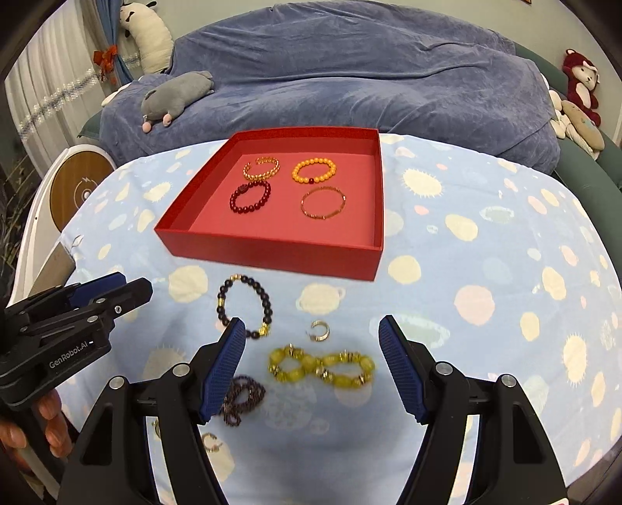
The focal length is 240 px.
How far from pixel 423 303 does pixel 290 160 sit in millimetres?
289

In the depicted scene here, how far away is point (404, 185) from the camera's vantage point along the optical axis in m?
0.30

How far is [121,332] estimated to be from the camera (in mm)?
205

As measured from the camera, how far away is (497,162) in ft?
1.12

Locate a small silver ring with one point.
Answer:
(320, 331)

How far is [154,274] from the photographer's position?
0.814 ft

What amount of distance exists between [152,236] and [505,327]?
1.437ft

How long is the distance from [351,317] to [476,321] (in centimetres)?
12.1

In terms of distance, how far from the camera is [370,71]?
0.84 m

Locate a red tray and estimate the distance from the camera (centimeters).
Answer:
(272, 254), 21.3 centimeters

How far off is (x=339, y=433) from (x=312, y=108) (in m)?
0.87

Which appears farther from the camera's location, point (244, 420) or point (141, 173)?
point (141, 173)

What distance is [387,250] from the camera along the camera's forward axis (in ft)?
0.79

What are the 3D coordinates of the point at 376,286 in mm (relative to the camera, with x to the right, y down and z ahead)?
(59, 23, 218)

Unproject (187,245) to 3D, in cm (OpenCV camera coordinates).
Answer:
(-13.4, -1.7, 23.3)

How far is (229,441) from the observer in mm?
144

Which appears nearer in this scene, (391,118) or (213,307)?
(213,307)

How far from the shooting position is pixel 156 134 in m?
0.80

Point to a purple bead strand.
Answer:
(240,397)

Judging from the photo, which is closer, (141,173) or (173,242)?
(173,242)

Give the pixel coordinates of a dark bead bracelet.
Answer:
(245, 306)

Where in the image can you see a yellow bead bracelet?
[322, 367]
